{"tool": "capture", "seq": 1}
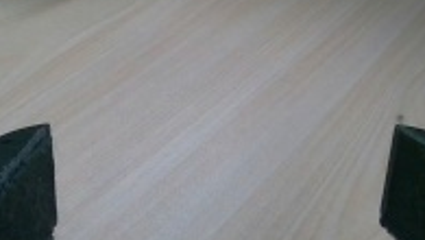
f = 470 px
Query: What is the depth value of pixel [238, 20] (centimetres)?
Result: 26.2 cm
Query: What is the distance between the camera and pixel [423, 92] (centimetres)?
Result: 23.6 cm
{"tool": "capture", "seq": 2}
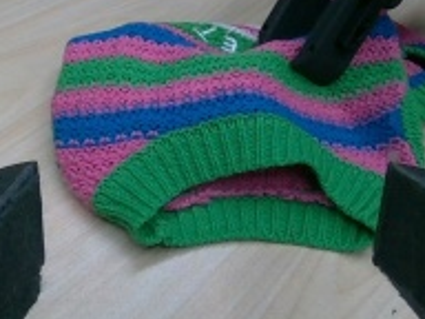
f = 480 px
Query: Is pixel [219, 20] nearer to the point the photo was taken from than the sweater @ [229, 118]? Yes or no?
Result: No
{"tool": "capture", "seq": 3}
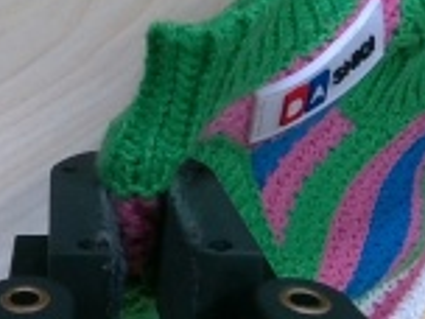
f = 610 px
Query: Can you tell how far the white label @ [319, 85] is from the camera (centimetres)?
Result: 13.1 cm
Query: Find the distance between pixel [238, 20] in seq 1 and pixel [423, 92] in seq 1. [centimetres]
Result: 10.1 cm
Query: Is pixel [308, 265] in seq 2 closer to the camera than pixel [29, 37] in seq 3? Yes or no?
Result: Yes
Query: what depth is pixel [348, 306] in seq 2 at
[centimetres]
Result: 17.3 cm
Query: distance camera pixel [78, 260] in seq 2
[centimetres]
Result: 17.1 cm
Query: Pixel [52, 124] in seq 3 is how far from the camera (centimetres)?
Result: 22.0 cm
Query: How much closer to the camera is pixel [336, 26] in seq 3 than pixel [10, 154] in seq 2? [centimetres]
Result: 6.0 cm
